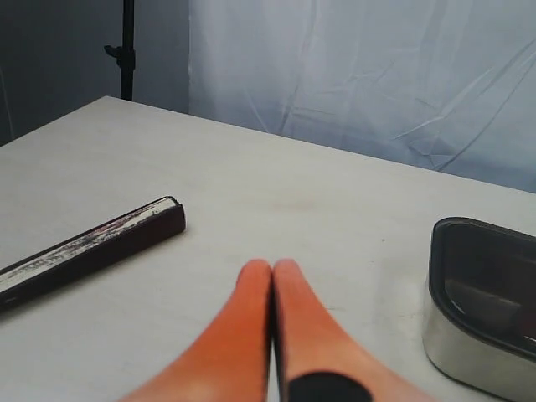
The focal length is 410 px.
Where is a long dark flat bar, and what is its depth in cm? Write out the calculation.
Position in the image: (89, 247)
Opposite edges: (80, 234), (96, 271)
Apparent size = √((96 - 80)² + (271 - 234)²) = 40 px
Real size ≈ 3.7 cm
Distance = focal length · real size / apparent size = 410 · 3.7 / 40 = 37.9 cm
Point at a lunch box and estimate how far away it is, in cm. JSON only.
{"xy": [470, 347], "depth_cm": 30.0}
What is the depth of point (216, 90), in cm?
79.4
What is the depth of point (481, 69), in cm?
66.9
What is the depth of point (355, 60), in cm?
70.3
